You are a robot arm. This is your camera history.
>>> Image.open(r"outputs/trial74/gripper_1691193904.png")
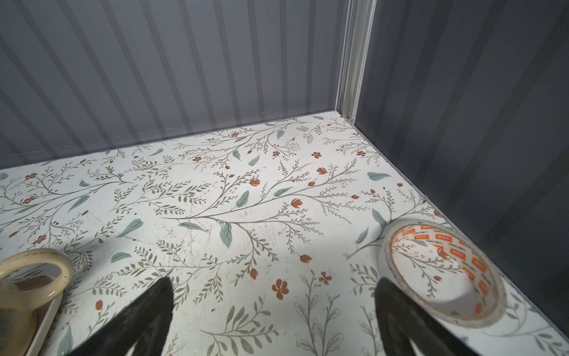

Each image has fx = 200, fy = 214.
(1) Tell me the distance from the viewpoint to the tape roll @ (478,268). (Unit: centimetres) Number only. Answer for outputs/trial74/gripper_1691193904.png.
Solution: 19.2
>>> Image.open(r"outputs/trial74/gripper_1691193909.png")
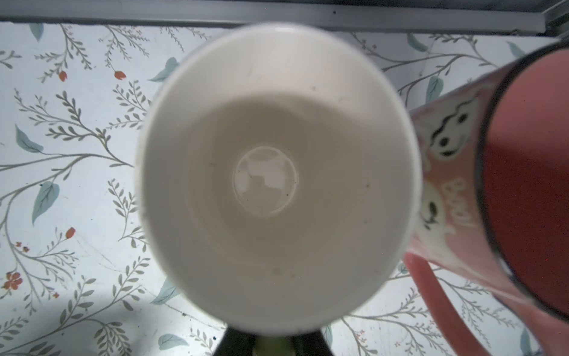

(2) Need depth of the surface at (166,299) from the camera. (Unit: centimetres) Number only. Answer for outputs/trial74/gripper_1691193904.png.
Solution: 8.9
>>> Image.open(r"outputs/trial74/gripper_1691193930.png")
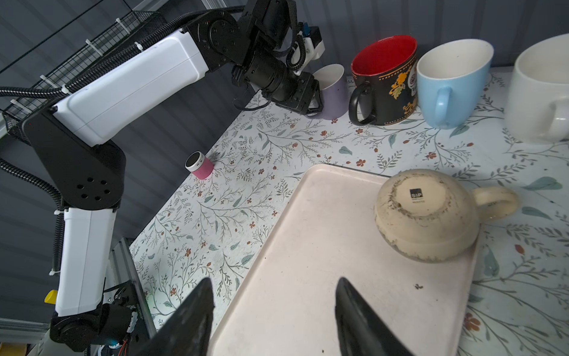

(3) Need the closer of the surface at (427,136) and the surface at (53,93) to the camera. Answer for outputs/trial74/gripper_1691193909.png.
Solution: surface at (427,136)
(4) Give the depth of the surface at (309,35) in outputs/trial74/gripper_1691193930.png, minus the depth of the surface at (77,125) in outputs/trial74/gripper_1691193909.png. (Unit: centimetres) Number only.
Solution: 21.2
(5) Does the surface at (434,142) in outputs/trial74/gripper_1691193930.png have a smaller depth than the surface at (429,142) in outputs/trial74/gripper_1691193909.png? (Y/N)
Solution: N.
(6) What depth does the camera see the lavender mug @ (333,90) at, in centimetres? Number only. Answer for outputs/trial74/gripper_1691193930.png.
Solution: 42.6
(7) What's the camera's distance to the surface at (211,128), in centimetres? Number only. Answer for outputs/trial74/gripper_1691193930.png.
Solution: 75.9
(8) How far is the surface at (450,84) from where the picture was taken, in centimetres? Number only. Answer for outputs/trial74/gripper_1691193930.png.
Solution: 28.1
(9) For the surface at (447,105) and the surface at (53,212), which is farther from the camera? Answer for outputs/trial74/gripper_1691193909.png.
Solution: surface at (53,212)
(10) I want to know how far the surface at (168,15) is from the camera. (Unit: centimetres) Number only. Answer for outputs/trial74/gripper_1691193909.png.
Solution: 16.7
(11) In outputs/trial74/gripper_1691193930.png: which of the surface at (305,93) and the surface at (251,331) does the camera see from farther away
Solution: surface at (305,93)
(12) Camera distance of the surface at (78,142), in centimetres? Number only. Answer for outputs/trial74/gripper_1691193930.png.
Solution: 22.4
